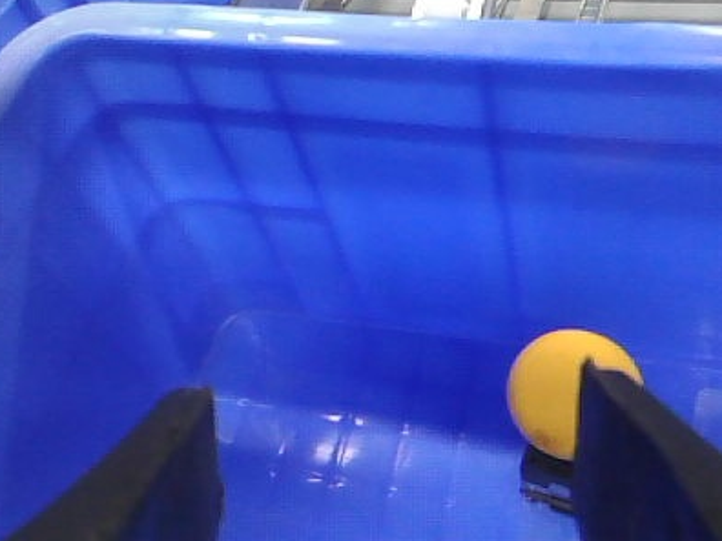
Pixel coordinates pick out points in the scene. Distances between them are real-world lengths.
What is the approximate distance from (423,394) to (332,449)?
4.0 centimetres

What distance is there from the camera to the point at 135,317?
32.3cm

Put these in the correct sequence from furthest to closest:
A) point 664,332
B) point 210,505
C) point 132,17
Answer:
point 664,332
point 132,17
point 210,505

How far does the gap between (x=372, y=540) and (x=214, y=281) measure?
0.115m

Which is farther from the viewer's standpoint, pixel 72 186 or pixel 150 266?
pixel 150 266

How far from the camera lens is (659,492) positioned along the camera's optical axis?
3.44 inches

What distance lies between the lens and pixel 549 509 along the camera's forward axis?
1.027 feet

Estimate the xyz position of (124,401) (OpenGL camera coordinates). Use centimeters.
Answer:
(-8.3, -4.6, -32.3)

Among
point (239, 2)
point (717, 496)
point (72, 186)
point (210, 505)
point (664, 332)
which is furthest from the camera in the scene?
point (239, 2)

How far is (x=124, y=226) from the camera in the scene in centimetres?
30.8

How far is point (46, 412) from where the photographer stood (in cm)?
28.2

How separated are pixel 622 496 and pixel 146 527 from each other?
0.163 ft

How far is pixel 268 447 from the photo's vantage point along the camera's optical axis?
1.135 feet

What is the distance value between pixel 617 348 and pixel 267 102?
12.4 centimetres

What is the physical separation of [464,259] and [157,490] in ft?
0.718

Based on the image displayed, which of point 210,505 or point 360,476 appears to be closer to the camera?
point 210,505

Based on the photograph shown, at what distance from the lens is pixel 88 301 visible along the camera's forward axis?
0.296 metres

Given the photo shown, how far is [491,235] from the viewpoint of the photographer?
287 mm

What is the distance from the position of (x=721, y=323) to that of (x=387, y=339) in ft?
0.415

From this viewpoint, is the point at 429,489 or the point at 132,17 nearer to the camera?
the point at 132,17

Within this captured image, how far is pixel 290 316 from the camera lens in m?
0.372

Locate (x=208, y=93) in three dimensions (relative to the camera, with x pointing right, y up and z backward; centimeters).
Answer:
(-4.5, 5.3, -26.4)

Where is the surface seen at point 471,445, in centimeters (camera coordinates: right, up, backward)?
(4.0, -6.3, -33.1)
